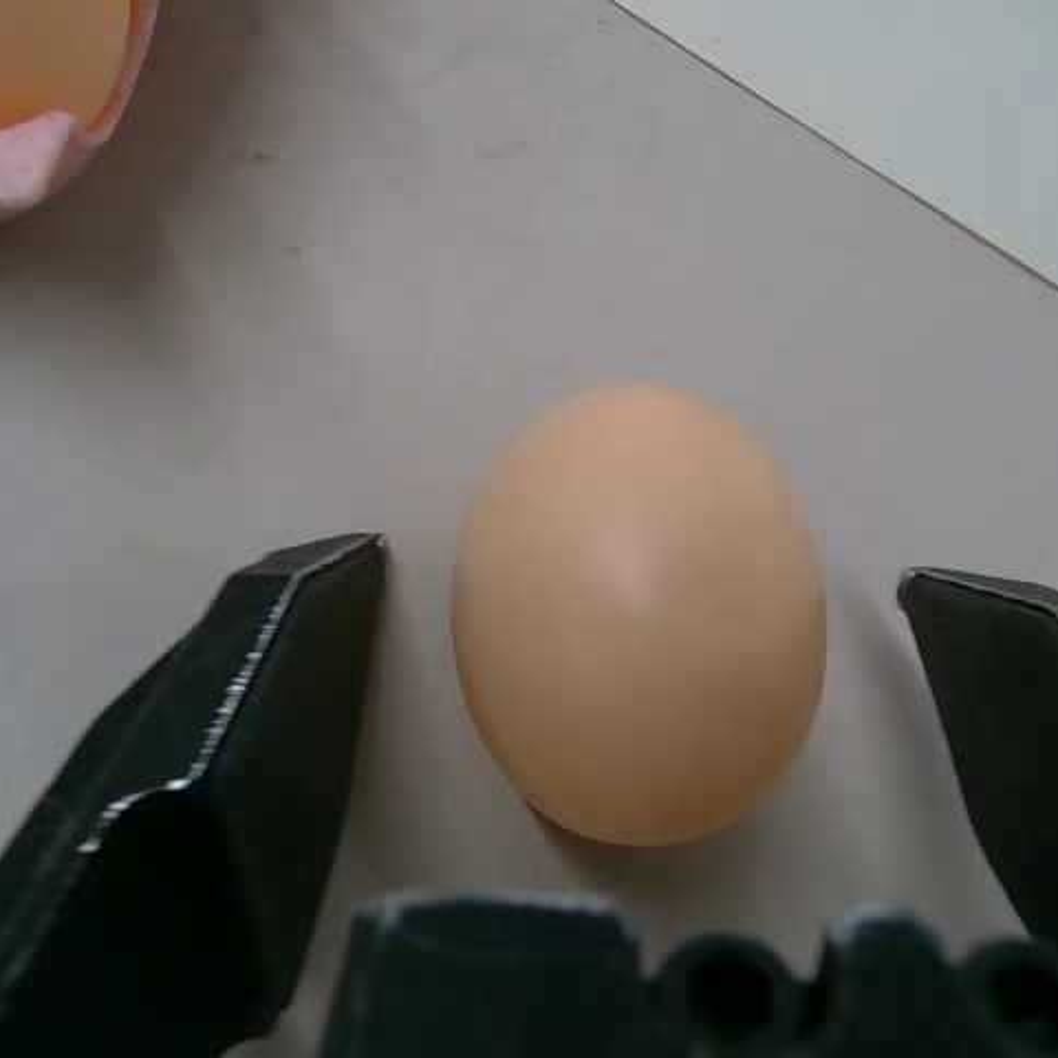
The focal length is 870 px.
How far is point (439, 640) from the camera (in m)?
0.103
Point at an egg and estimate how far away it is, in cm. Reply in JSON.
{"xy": [638, 600], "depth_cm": 7.9}
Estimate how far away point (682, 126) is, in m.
0.155
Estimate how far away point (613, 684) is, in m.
0.078
